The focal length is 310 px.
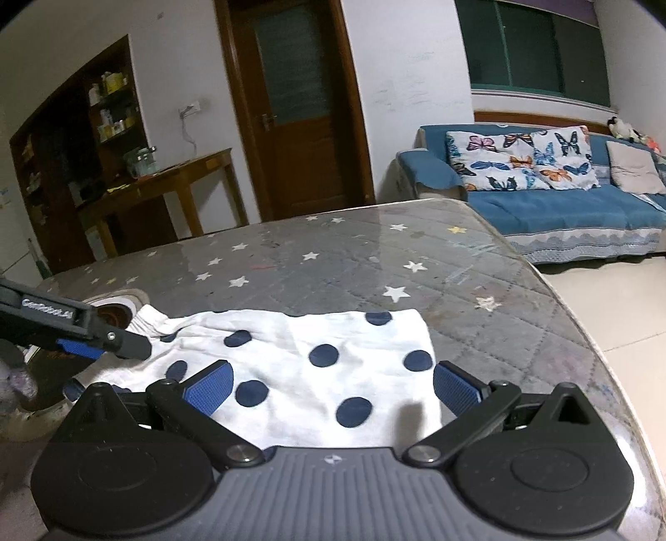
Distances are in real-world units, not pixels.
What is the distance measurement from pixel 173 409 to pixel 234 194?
2.50 meters

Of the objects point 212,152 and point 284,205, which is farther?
point 284,205

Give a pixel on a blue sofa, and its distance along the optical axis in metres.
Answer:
[562,207], 1.301 metres

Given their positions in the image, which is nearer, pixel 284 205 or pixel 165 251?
pixel 165 251

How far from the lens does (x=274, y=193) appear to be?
2446 mm

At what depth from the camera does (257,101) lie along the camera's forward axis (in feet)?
6.74

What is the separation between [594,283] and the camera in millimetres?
1258

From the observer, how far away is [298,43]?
6.117 ft

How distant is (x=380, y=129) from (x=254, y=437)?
221.4 cm

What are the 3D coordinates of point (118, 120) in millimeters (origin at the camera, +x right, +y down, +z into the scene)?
(-2088, -1627, 2134)

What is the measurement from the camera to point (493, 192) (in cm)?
150.7

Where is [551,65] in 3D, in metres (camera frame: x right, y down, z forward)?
(2.200, -2.255, 1.911)

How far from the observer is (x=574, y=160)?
5.219ft

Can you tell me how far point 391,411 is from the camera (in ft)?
0.56

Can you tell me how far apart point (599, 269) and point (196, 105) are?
3.00 m

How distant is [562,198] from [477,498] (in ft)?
6.50

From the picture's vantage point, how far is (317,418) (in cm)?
17.0

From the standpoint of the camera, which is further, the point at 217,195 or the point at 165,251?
the point at 217,195
